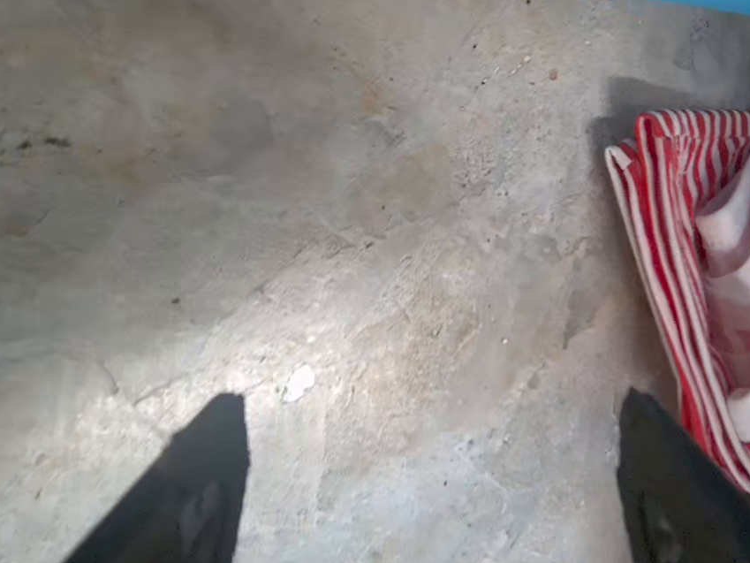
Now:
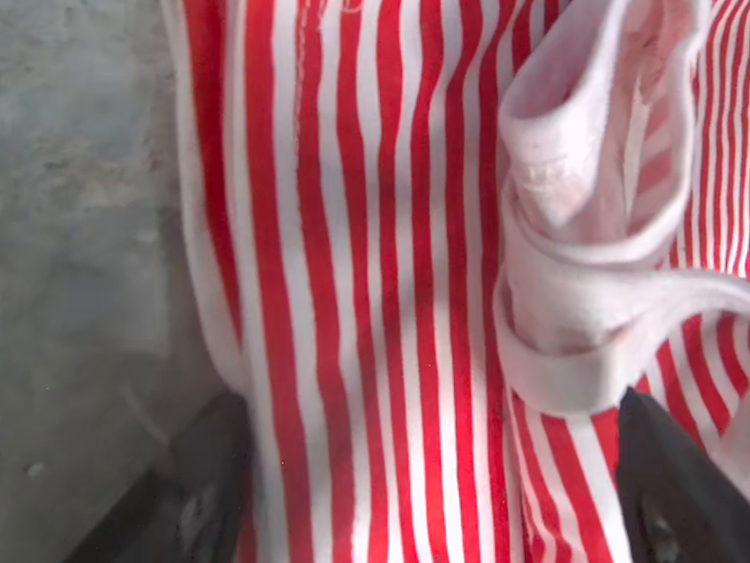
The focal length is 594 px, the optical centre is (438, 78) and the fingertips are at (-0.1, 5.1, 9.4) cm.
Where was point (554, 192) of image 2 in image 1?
[717, 250]
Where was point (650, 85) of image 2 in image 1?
out of view
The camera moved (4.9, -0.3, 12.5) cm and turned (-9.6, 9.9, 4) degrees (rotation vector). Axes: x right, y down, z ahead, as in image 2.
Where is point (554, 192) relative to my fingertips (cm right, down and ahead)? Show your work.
Same point in image 1: (717, 250)
Lens distortion: small, but non-square pixels can throw off triangulation
Depth ≈ 10.6 cm
Right of the camera = (x - centre x) * depth / focal length = (554 - 438) * 10.6 / 594 = 2.1 cm
Down from the camera = (y - centre y) * depth / focal length = (192 - 78) * 10.6 / 594 = 2.0 cm
From the fingertips = (right, down, depth) - fingertips = (2.1, 2.0, 10.6) - (-0.1, 5.1, 9.4) = (2.2, -3.1, 1.2) cm
Is that point where the fingertips would close? no
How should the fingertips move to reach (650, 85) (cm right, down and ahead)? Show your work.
Same point in image 1: out of view, so can't triangulate
Depth ≈ 13.0 cm
Right of the camera = (x - centre x) * depth / focal length = (650 - 438) * 13.0 / 594 = 4.6 cm
Down from the camera = (y - centre y) * depth / focal length = (85 - 78) * 13.0 / 594 = 0.2 cm
From the fingertips = (right, down, depth) - fingertips = (4.6, 0.2, 13.0) - (-0.1, 5.1, 9.4) = (4.7, -4.9, 3.6) cm
Is that point where the fingertips would close? no
